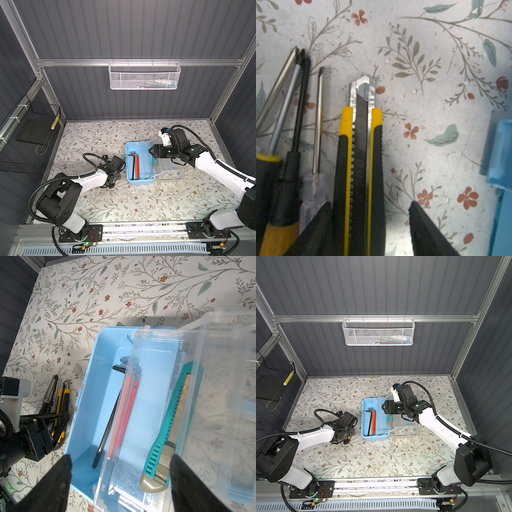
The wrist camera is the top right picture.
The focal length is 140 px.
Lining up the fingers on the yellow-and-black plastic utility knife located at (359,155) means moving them 0.01 metres left and 0.03 metres up.
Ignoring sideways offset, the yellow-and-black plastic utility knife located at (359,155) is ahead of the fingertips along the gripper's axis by 0.02 metres.
